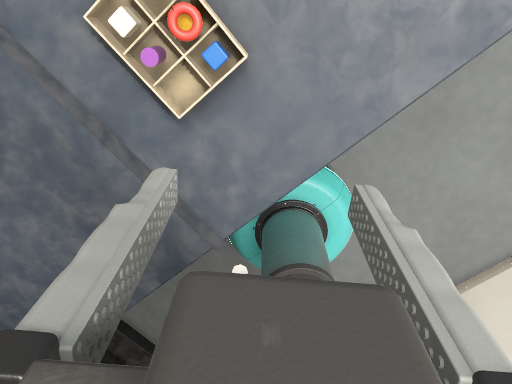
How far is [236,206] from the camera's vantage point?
0.56 m

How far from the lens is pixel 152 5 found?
1.455ft

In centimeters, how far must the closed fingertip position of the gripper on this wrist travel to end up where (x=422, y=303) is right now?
8.8

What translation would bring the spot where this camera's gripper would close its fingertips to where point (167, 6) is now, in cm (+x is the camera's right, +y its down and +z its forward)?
(-10.8, -21.8, 25.3)

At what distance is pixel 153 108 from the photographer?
1.643 ft

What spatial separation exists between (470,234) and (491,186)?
0.687 ft

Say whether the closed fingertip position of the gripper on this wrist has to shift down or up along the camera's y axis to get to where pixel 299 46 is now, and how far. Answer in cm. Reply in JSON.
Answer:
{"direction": "up", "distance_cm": 18.7}

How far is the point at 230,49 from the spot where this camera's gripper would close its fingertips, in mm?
350

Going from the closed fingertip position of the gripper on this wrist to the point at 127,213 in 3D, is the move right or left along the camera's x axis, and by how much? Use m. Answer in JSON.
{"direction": "left", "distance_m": 0.048}

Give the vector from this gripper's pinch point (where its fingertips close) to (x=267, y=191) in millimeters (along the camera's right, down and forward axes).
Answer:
(14, -1, 384)

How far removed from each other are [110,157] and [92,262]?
0.47m

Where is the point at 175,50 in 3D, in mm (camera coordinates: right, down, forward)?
(-104, -183, 465)

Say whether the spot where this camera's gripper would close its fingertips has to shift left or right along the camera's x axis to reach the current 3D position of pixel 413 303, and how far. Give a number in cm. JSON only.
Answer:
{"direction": "right", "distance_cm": 3.9}

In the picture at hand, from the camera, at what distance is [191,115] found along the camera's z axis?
0.50 meters

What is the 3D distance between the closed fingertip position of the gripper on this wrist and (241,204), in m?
0.40

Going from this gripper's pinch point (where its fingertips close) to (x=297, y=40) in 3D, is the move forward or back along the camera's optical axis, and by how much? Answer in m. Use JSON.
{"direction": "forward", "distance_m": 0.290}

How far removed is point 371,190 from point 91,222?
534mm

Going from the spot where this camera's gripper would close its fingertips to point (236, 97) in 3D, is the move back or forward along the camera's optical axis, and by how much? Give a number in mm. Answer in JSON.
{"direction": "forward", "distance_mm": 323}

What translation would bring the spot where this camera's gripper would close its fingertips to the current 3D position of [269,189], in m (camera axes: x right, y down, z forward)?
(0.017, -0.004, 0.382)

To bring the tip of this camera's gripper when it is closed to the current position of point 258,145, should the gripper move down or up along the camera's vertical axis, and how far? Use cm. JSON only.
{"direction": "up", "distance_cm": 6.8}
